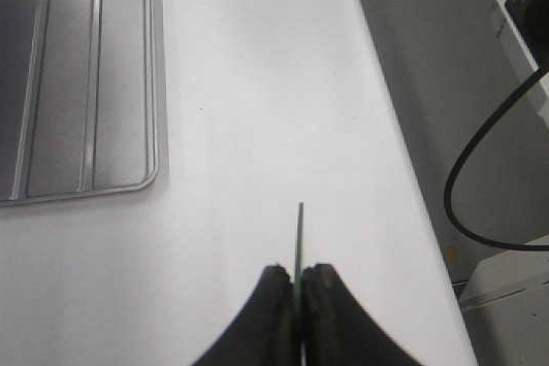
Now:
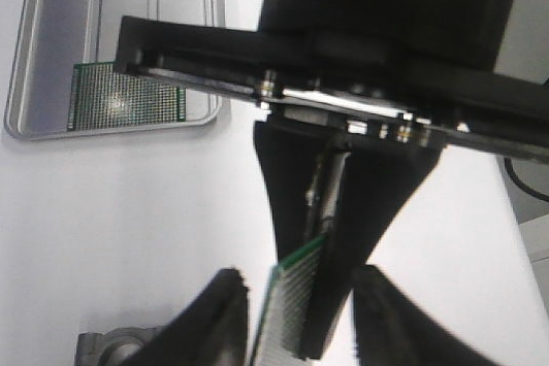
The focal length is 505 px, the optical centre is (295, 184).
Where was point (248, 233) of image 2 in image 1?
[184, 300]
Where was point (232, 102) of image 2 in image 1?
[171, 163]
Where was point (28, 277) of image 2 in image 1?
out of view
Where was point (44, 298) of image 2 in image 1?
out of view
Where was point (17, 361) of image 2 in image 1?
out of view
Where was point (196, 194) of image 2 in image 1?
[132, 261]
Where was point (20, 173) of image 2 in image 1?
out of view
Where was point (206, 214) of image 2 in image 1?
[142, 282]
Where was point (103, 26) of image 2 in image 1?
[44, 91]
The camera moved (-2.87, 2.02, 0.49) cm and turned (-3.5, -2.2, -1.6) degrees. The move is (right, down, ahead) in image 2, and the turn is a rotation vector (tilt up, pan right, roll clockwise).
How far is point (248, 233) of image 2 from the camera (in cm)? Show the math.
In image 1: (184, 300)
Lens distortion: small
Without the rotation = (184, 300) rotated by (3.5, 2.2, 1.6) degrees = (203, 264)
Disparity in x = 203 - 248 = -45 px
Pixels from centre = 203 - 295 = -92 px
Depth = (focal length · move right - pixels from centre · move ahead) / disparity = (505 · (-2.87) - (-92) · 0.49) / (-45) = (-1449.35 - (-45.08)) / (-45) = -1404.27 / (-45) = 31.2 cm
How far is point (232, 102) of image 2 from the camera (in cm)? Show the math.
In image 1: (171, 163)
Lens distortion: small
Without the rotation = (171, 163) rotated by (3.5, 2.2, 1.6) degrees = (192, 129)
Disparity in x = 192 - 232 = -40 px
Pixels from centre = 192 - 295 = -103 px
Depth = (focal length · move right - pixels from centre · move ahead) / disparity = (505 · (-2.87) - (-103) · 0.49) / (-40) = (-1449.35 - (-50.47)) / (-40) = -1398.88 / (-40) = 35.0 cm
